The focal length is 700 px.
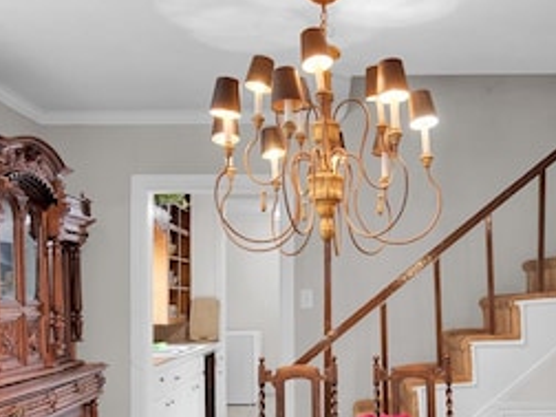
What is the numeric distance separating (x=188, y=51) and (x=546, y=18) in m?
1.69

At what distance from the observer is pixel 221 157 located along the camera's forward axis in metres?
4.62

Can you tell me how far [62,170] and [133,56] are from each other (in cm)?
70

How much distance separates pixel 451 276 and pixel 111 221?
2239 mm

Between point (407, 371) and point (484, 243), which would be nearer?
point (407, 371)

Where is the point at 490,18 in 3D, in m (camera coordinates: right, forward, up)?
(0.95, 3.12, 0.83)

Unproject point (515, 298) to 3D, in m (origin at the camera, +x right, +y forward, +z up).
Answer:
(1.31, 3.70, -0.50)

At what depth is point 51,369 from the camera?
12.2ft

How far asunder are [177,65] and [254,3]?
0.93 m

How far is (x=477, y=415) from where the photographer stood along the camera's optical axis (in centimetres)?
353

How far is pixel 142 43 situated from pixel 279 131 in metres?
1.35

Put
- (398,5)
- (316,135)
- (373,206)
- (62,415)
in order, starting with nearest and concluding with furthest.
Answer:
(316,135) < (398,5) < (62,415) < (373,206)

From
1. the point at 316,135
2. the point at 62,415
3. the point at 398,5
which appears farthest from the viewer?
the point at 62,415

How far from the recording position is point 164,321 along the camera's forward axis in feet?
20.2

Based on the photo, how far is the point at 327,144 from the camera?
224 cm

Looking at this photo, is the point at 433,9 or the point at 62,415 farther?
the point at 62,415

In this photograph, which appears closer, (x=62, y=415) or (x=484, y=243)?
(x=62, y=415)

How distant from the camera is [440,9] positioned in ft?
9.95

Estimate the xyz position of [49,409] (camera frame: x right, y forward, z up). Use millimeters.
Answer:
(-1107, 3463, -992)

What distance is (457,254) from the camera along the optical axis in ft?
14.7

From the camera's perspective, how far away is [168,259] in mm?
6443

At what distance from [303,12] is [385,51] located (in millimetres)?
691

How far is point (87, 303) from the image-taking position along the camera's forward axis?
4.63m
